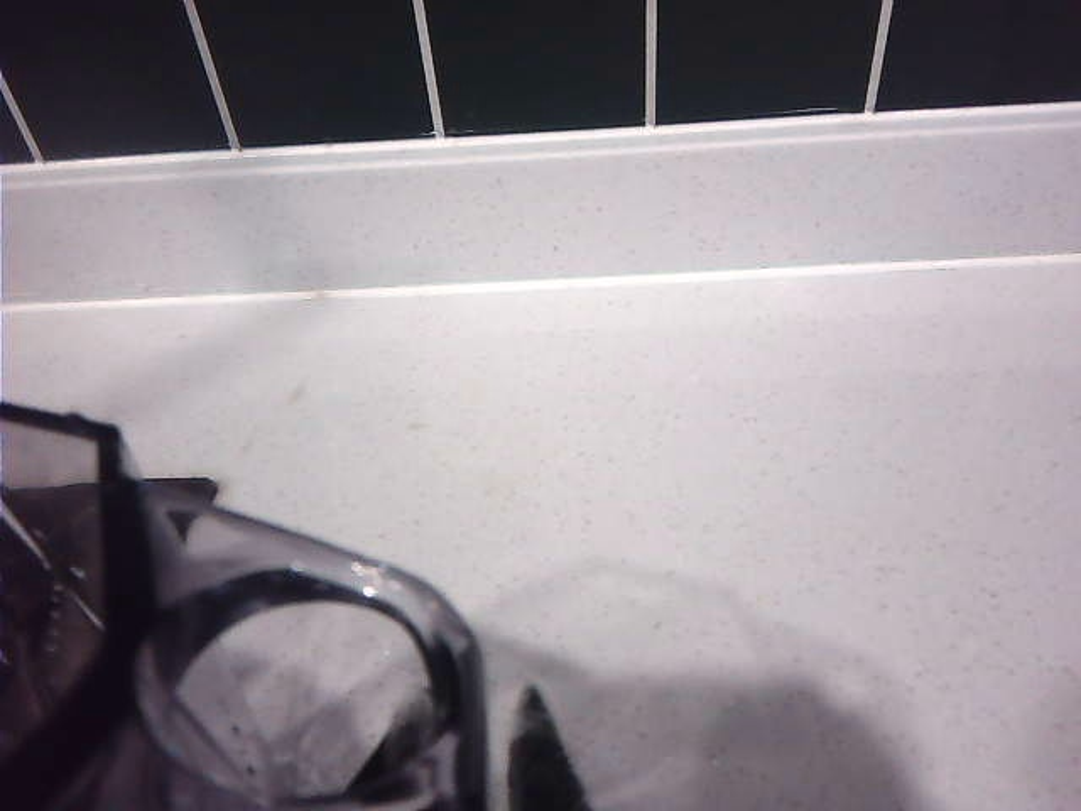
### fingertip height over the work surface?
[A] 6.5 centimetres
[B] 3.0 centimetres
A

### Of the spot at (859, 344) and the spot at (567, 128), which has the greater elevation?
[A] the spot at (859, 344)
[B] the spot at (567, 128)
B

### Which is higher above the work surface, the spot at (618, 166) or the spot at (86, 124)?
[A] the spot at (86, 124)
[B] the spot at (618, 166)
A

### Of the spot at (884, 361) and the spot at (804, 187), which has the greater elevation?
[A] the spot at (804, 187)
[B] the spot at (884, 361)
A

